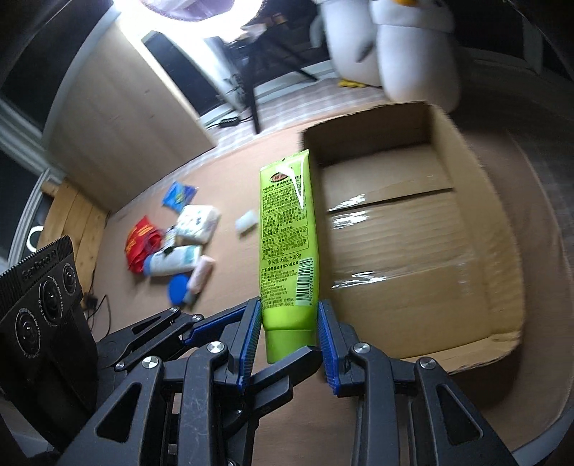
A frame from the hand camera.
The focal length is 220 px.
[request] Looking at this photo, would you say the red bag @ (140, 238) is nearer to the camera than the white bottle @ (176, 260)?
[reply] No.
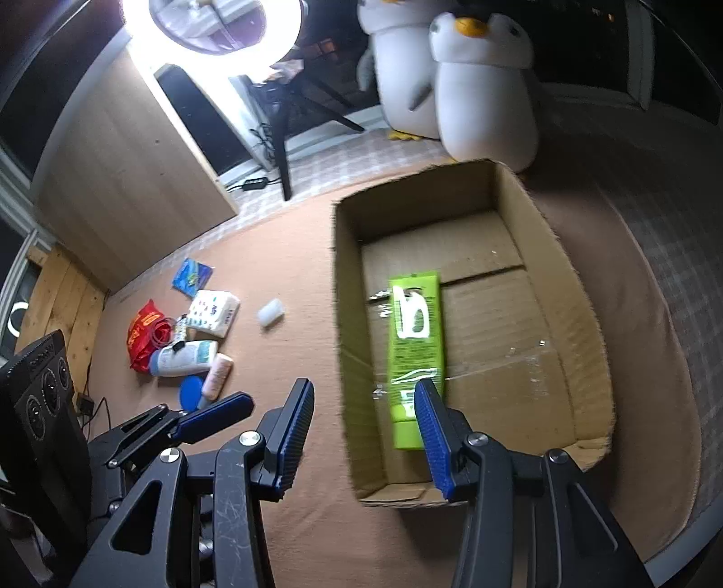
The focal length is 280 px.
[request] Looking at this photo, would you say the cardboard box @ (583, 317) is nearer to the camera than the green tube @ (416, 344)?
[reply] Yes.
